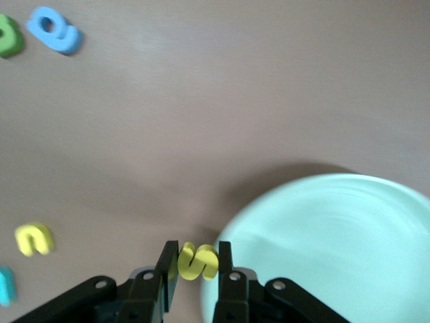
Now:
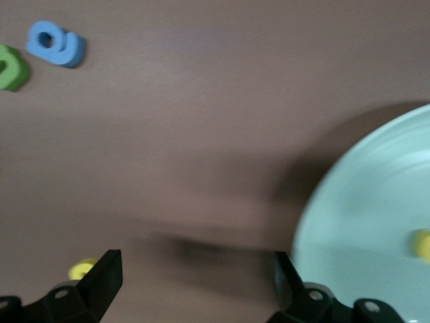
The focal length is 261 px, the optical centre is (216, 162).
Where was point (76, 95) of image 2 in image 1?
[63, 80]
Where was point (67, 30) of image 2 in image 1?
[69, 22]
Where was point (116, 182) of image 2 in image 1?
[81, 163]
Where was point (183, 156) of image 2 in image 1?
[145, 157]
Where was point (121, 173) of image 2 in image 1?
[88, 157]
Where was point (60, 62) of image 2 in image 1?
[56, 48]
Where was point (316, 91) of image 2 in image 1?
[265, 135]
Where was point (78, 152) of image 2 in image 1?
[53, 129]
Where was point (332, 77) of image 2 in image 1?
[280, 128]
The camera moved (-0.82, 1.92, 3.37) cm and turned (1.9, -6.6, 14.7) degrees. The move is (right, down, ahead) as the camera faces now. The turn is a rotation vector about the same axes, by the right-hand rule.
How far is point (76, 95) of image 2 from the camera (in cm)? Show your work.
Same point in image 1: (63, 80)
Lens distortion: small
With the camera's turn undone = (63, 80) rotated by (-1.9, 6.6, -14.7) degrees = (88, 129)
Shift in y = 129 − 95 = 34 px
Pixels from centre = 129 − 162 = -33 px
Depth = (focal length × move down − pixels from centre × move ahead) / shift = (261 × 1.92 − (-33) × 3.37) / 34 = (501.12 − (-111.21)) / 34 = 612.33 / 34 = 18.0 cm
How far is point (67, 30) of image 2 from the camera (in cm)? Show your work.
Same point in image 1: (69, 22)
Lens distortion: small
With the camera's turn undone = (69, 22) rotated by (-1.9, 6.6, -14.7) degrees = (81, 76)
Shift in y = 76 − 30 = 46 px
Pixels from centre = 76 − 162 = -86 px
Depth = (focal length × move down − pixels from centre × move ahead) / shift = (261 × 1.92 − (-86) × 3.37) / 46 = (501.12 − (-289.82)) / 46 = 790.94 / 46 = 17.2 cm
